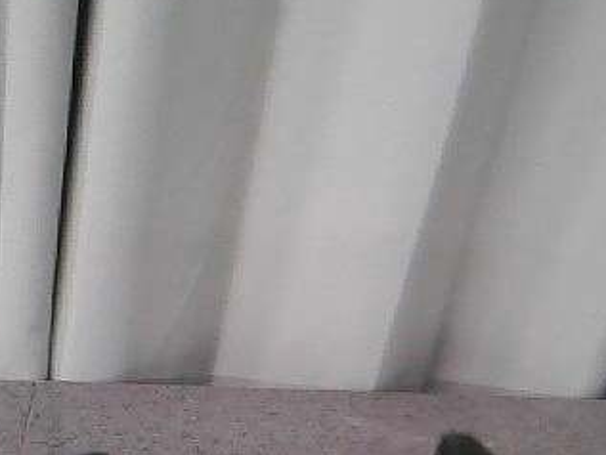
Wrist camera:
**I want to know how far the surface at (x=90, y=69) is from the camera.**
54.4 cm

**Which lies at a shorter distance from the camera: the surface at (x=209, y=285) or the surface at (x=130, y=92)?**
the surface at (x=130, y=92)

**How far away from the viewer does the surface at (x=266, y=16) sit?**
57.7 cm

